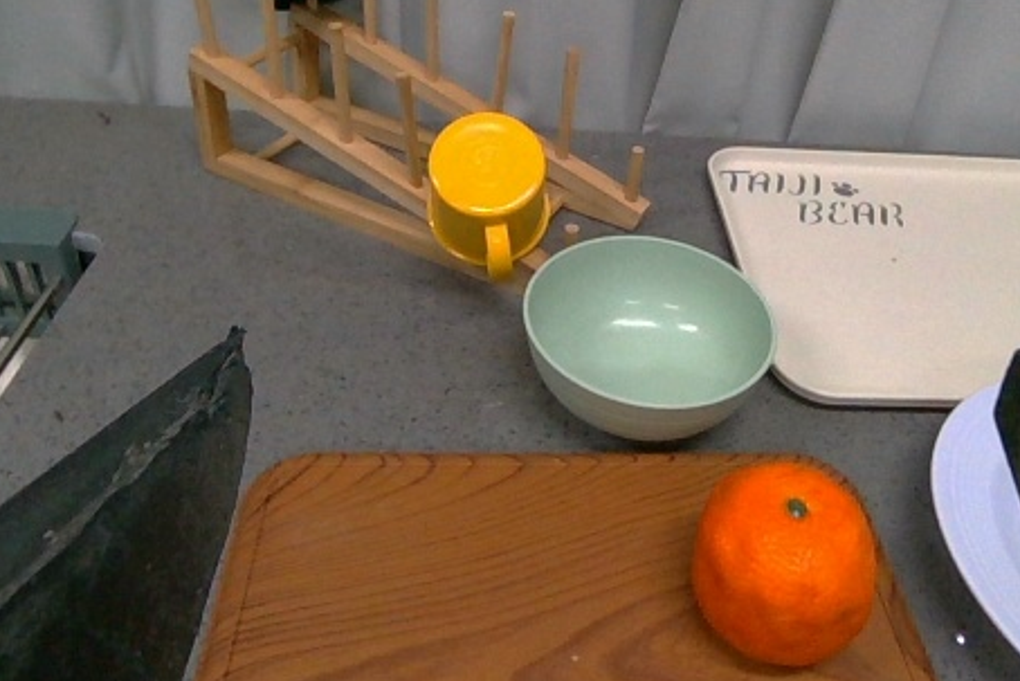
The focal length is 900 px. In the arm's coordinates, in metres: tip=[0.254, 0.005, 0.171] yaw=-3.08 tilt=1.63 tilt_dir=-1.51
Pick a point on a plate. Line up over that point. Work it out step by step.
Plate: at (967, 432)
Spot straight below the gripper: below the image
Gap right in the image ≈ 0.224 m
Gap up in the image ≈ 0.280 m
Image right, in the arm's axes = (cos(yaw), sin(yaw)) = (cos(-3.08), sin(-3.08)) = (-0.998, -0.062)
Image up, in the arm's axes = (-sin(yaw), cos(yaw)) = (0.062, -0.998)
Move = gap right · image right + gap up · image up = 0.224 · (-0.998, -0.062) + 0.280 · (0.062, -0.998) = (-0.206, -0.293) m
New position = tip + move = (0.254, 0.005) + (-0.206, -0.293) = (0.048, -0.288) m
Length of the move = √((-0.206)² + (-0.293)²) = 0.358 m
Already lined up (within 0.02 m)? 0.358 ≥ 0.02, so no
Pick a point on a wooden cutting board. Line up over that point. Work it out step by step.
Wooden cutting board: at (407, 592)
Spot straight below the gripper: below the image
Gap right in the image ≈ -0.057 m
Gap up in the image ≈ 0.191 m
Image right, in the arm's axes = (cos(yaw), sin(yaw)) = (cos(-3.08), sin(-3.08)) = (-0.998, -0.062)
Image up, in the arm's axes = (-sin(yaw), cos(yaw)) = (0.062, -0.998)
Move = gap right · image right + gap up · image up = -0.057 · (-0.998, -0.062) + 0.191 · (0.062, -0.998) = (0.069, -0.187) m
New position = tip + move = (0.254, 0.005) + (0.069, -0.187) = (0.323, -0.182) m
Length of the move = √(0.069² + (-0.187)²) = 0.199 m
Already lined up (within 0.02 m)? 0.199 ≥ 0.02, so no
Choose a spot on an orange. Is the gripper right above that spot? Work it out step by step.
Orange: at (787, 551)
Spot straight below the gripper: below the image
Gap right in the image ≈ 0.093 m
Gap up in the image ≈ 0.165 m
Image right, in the arm's axes = (cos(yaw), sin(yaw)) = (cos(-3.08), sin(-3.08)) = (-0.998, -0.062)
Image up, in the arm's axes = (-sin(yaw), cos(yaw)) = (0.062, -0.998)
Move = gap right · image right + gap up · image up = 0.093 · (-0.998, -0.062) + 0.165 · (0.062, -0.998) = (-0.083, -0.170) m
New position = tip + move = (0.254, 0.005) + (-0.083, -0.170) = (0.171, -0.165) m
Length of the move = √((-0.083)² + (-0.170)²) = 0.189 m
Lined up (within 0.02 m)? 0.189 ≥ 0.02, so no
